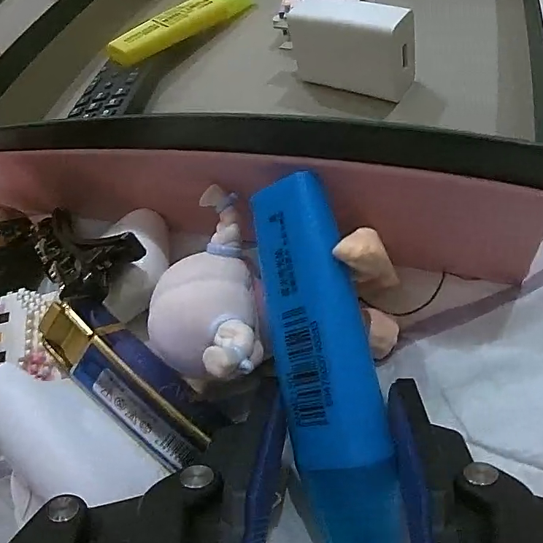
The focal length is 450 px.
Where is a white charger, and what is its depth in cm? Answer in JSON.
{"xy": [349, 44], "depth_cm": 16.6}
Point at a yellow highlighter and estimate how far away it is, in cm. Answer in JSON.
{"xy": [223, 1], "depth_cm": 23.0}
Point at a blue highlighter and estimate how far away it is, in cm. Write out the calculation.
Pixel: (336, 420)
Endpoints: (279, 381), (372, 362)
Size in pixels = √((372 − 279)² + (381 − 362)²) = 95 px
Real size ≈ 2.3 cm
Depth = focal length × real size ÷ size in pixels = 450 × 2.3 ÷ 95 = 10.9 cm
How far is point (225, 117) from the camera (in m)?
0.11
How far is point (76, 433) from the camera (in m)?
0.09
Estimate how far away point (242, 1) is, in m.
0.24
